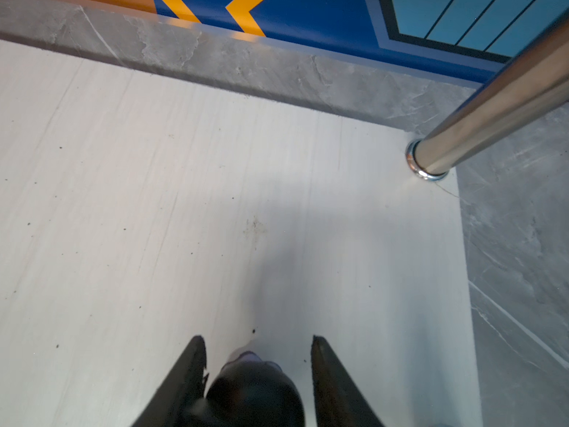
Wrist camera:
Operator: Is it the surface at 372,265 or the surface at 537,165 that's farther from the camera?
Robot: the surface at 537,165
Operator: How much distance separates the camera from the surface at 490,377? Roughly is fine. Spell it out.
Robot: twenty-one centimetres
Operator: Please compute the straight-line distance between the surface at 61,89 and the surface at 490,377. Roughly is fine. Spell it out.
Robot: thirty-seven centimetres
Operator: The surface at 275,170 or the surface at 455,79, which one's closer?
Robot: the surface at 275,170
Operator: What is the distance between the camera and the surface at 189,162? Roughly is fine. Spell it out.
Robot: fifteen centimetres
